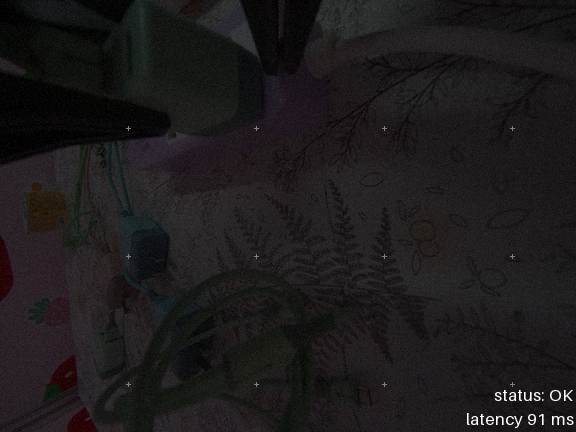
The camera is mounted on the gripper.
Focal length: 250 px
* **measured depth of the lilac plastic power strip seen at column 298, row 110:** 103 millimeters
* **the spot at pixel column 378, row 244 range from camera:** 110 millimeters
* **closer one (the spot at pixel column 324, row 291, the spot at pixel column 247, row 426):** The spot at pixel column 324, row 291
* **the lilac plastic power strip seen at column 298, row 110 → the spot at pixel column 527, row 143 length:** 75 millimeters
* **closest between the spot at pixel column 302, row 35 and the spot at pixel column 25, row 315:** The spot at pixel column 302, row 35
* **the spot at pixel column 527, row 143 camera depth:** 78 millimeters
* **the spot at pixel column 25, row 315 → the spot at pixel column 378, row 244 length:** 805 millimeters
